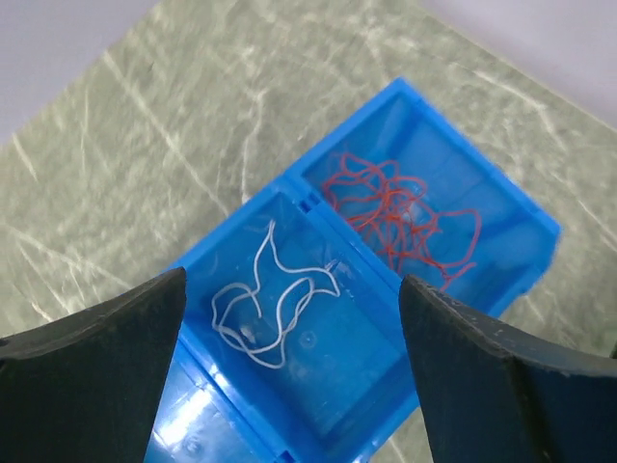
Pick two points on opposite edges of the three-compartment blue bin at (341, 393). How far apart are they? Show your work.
Real size ≈ 23.8 cm
Edge pixels: (224, 221), (417, 404)
Size in pixels = √((417 - 224)² + (404 - 221)²) = 266 px
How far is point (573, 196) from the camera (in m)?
0.463
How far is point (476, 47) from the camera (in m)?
0.509
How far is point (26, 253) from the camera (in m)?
0.414
